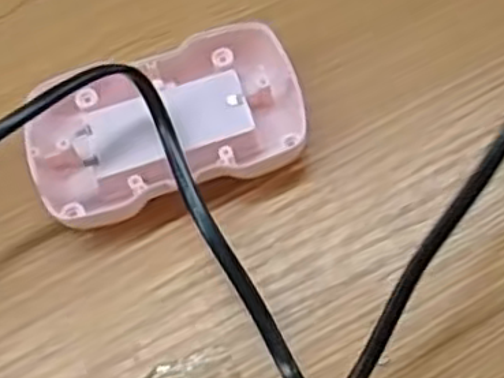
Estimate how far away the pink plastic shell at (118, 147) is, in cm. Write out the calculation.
Edges: (28, 172), (298, 82)
True size ≈ 9.5 cm
Size in pixels = √((298 - 28)² + (172 - 82)²) = 285 px
Focal length ≈ 810 px
Distance = focal length × true size / size in pixels = 810 × 9.5 / 285 = 27.0 cm
